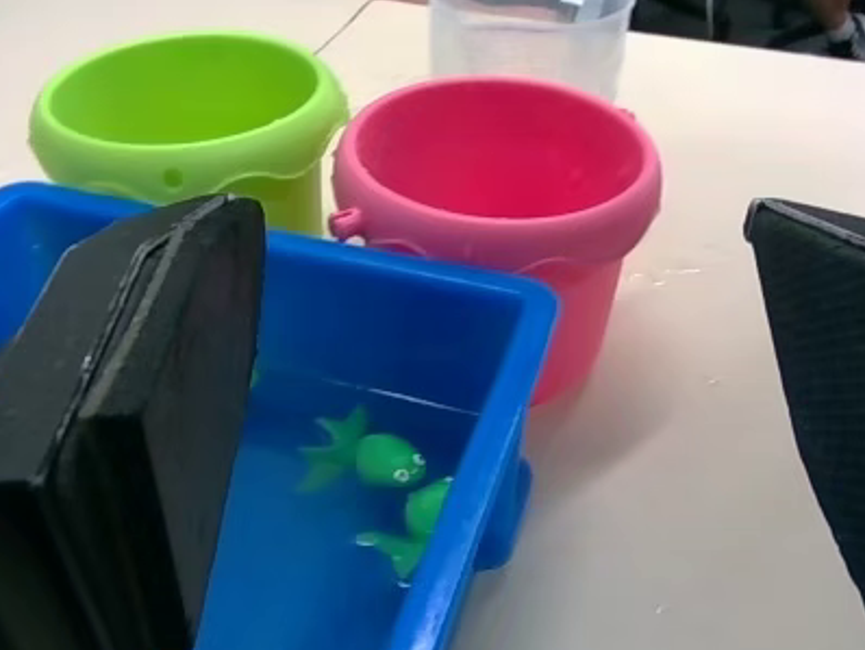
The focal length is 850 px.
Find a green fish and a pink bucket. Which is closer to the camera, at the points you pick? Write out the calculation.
Green fish: pixel (385, 459), depth ≈ 28.2 cm
Pink bucket: pixel (492, 172), depth ≈ 35.8 cm
Depths: 28.2 < 35.8
Closer: green fish
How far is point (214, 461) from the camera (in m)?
0.07
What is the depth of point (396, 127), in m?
0.33
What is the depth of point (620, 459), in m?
0.30
